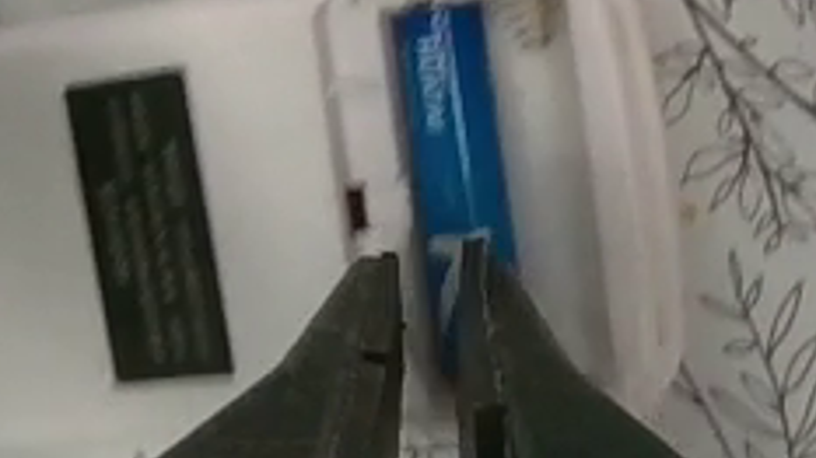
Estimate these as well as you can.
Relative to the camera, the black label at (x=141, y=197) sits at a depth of 163 millimetres.
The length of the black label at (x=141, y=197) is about 36 millimetres.
